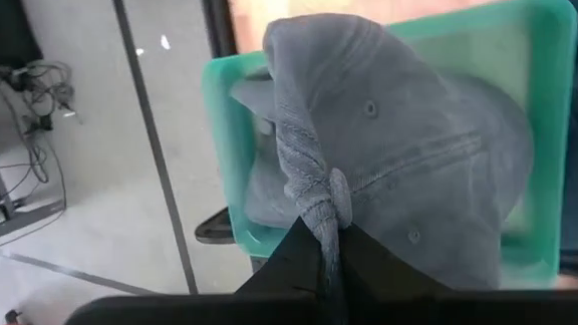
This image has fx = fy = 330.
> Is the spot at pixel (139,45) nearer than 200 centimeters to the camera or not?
Yes
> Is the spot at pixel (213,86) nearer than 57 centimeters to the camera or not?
Yes
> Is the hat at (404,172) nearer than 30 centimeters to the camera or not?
Yes
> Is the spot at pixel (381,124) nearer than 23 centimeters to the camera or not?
Yes
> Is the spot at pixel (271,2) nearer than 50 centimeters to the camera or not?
Yes
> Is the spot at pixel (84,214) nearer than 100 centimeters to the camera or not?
No
